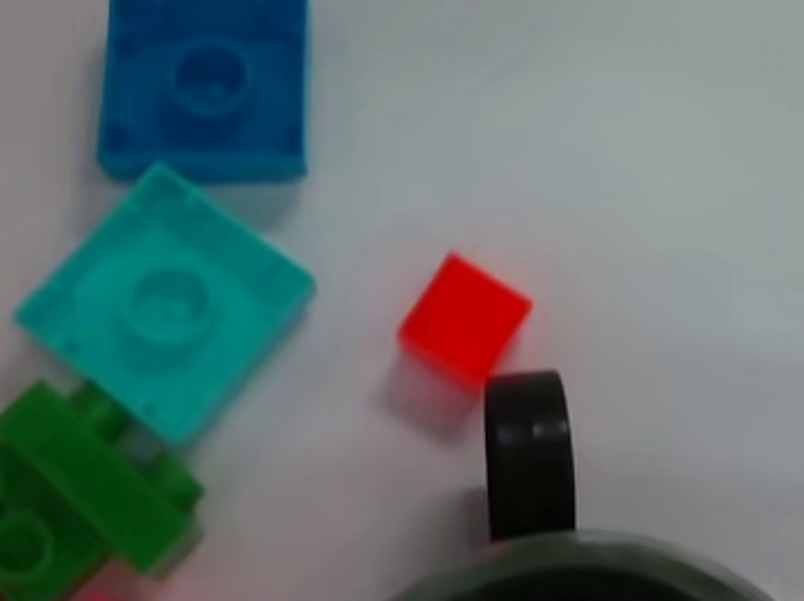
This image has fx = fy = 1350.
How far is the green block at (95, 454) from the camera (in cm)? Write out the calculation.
Actual size ~ 3.2 cm
Endpoints: (29, 389), (189, 548)
Apparent size = sqrt((189 - 29)**2 + (548 - 389)**2) = 226 px
Distance = focal length * actual size / apparent size = 1350 * 3.2 / 226 = 19.1 cm
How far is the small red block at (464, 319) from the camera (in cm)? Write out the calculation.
Actual size ~ 1.6 cm
Endpoints: (436, 366), (491, 277)
Apparent size = sqrt((491 - 436)**2 + (366 - 277)**2) = 105 px
Distance = focal length * actual size / apparent size = 1350 * 1.6 / 105 = 20.6 cm
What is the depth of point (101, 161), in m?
0.215
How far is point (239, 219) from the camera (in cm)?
22.5
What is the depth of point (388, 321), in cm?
22.1
